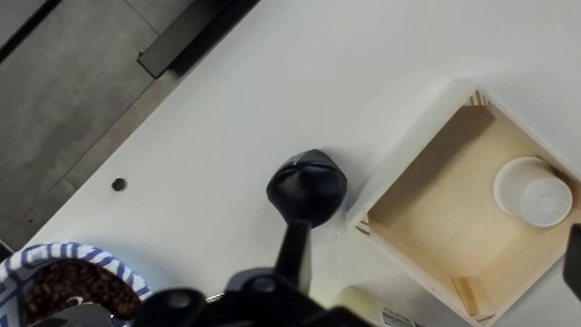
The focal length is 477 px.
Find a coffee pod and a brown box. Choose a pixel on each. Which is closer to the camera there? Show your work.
Coffee pod: pixel (532, 191), depth ≈ 34.1 cm
Brown box: pixel (447, 209), depth ≈ 39.6 cm
Depths: 34.1 < 39.6
Answer: coffee pod
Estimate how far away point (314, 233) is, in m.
0.402
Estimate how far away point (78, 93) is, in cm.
130.6
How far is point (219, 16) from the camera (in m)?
1.214
